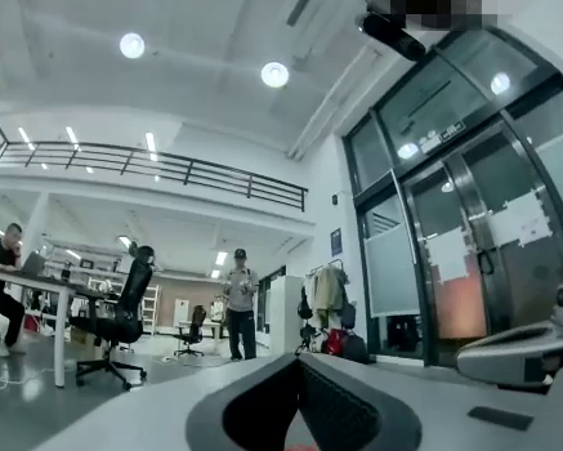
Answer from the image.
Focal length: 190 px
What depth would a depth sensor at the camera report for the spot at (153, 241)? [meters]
4.68 m
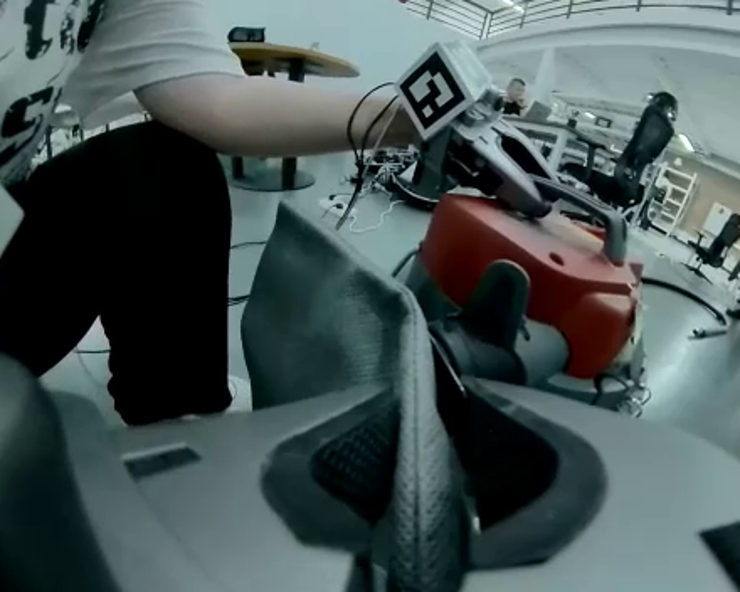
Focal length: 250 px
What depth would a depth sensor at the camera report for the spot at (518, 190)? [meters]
0.19 m
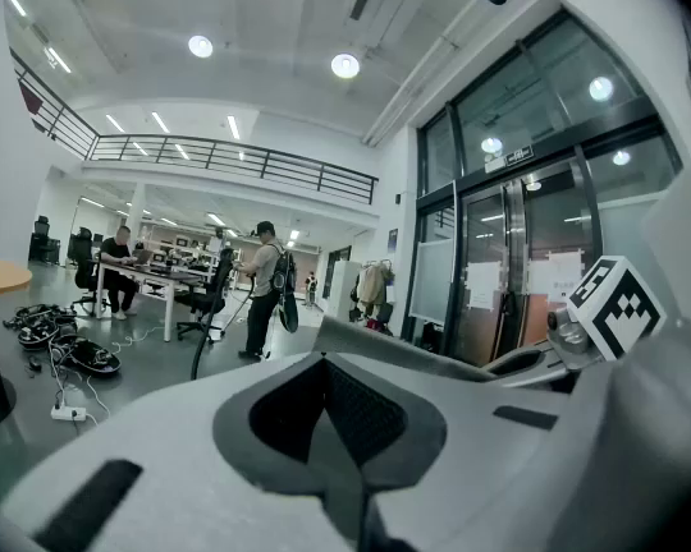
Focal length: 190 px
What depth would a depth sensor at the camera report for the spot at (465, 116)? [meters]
2.42 m
